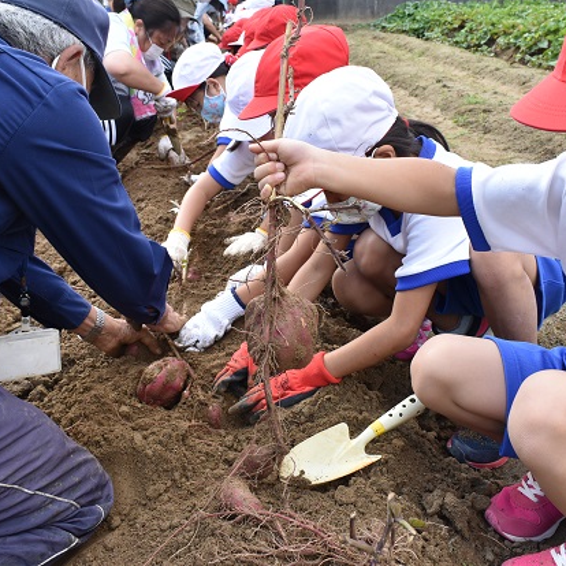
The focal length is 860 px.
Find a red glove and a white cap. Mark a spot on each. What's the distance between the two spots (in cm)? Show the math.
Red glove: pixel (286, 388), depth ≈ 147.9 cm
White cap: pixel (343, 111), depth ≈ 136.7 cm
Difference in the image plane ≈ 46.9 cm
Depth difference = 147.9 - 136.7 = 11.2 cm
Total distance = √(difference in the image plane² + depth difference²) = √(46.9² + 11.2²) = 48.2 cm
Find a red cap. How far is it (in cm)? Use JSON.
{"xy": [302, 63], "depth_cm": 170.3}
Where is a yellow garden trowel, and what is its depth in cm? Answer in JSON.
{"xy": [342, 449], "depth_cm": 133.2}
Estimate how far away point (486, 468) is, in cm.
134.4
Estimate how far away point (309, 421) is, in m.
1.437
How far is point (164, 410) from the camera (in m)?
1.506
